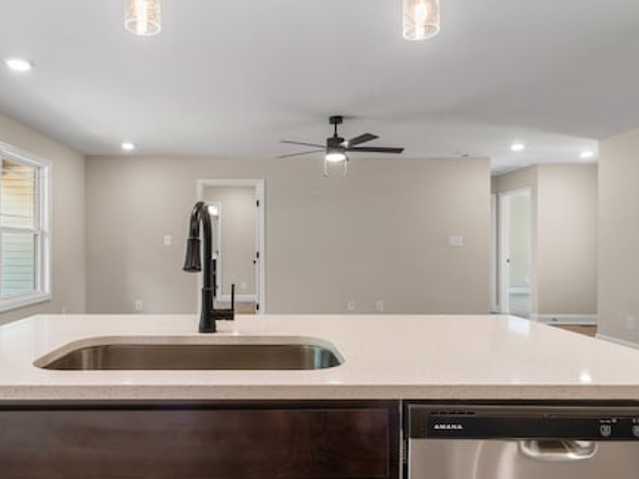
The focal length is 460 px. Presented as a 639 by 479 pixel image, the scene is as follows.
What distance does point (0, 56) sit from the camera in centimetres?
292

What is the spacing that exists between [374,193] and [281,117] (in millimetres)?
2452

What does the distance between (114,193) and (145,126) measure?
1909 mm

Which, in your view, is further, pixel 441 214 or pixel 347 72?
pixel 441 214

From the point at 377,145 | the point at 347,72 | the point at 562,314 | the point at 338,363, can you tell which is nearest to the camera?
the point at 338,363

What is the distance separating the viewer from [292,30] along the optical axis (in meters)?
2.70

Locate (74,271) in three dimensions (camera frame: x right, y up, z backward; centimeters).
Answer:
(-320, -43, -577)

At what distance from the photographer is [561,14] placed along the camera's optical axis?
8.59 feet

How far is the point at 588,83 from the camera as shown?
3.73m

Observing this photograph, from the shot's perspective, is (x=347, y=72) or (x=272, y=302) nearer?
(x=347, y=72)

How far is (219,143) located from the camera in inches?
217

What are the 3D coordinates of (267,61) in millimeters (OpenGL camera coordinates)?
(-356, 1198, -3128)

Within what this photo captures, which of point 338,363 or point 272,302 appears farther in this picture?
point 272,302

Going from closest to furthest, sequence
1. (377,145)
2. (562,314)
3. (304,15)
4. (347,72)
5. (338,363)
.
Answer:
(338,363), (304,15), (347,72), (377,145), (562,314)

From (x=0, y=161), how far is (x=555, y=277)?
7169 mm

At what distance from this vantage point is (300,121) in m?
4.64

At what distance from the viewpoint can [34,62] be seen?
9.90ft

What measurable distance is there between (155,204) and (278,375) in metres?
5.73

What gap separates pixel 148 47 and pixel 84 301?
4.36m

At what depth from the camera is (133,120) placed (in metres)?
4.42

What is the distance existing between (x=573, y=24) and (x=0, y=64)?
3606mm

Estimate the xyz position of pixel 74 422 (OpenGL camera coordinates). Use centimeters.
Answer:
(-48, -36, -86)

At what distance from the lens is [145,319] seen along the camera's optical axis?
1.69 meters
